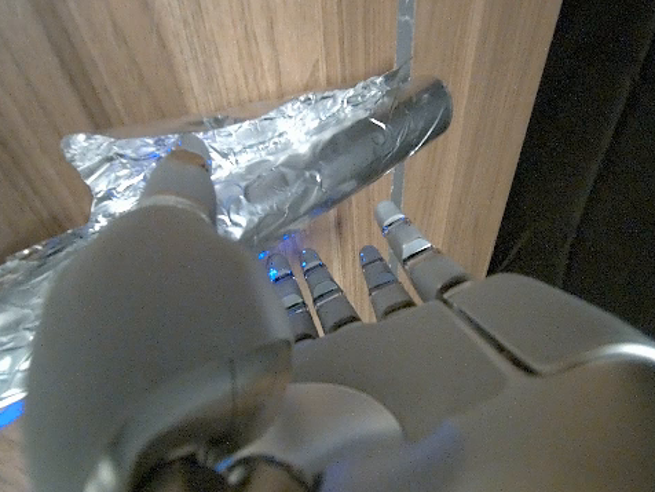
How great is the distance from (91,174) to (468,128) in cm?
32.9

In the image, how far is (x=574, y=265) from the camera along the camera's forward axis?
17.98 inches

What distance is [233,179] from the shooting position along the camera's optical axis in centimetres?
14.6

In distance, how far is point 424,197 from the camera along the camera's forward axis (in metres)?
0.32

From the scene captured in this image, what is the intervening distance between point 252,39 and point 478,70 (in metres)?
0.23

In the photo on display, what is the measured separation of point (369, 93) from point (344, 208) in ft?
0.27

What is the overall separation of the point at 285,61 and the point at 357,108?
0.155ft

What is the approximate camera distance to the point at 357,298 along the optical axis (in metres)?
0.30

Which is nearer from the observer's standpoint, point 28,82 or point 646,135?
point 28,82

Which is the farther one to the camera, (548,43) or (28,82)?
(548,43)

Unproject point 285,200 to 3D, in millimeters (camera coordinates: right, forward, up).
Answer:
(-22, 152, 21)

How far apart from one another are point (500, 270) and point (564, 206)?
141mm

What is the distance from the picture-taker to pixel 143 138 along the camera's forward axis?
13.3 cm

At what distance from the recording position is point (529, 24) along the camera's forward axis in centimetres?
32.6

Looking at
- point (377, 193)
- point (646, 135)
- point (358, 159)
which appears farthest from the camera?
point (646, 135)

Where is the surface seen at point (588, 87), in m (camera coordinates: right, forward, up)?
(0.303, 0.388, 0.170)

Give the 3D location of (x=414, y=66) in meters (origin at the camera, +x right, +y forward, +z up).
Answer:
(0.065, 0.240, 0.124)

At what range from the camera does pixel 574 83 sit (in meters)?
0.40

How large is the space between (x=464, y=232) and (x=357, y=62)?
0.29 m

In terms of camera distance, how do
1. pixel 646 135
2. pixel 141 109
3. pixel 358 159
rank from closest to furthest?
pixel 141 109
pixel 358 159
pixel 646 135

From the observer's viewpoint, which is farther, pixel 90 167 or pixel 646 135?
pixel 646 135

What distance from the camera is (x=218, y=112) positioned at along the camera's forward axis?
154 mm

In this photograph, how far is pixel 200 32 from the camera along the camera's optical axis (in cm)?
13.7
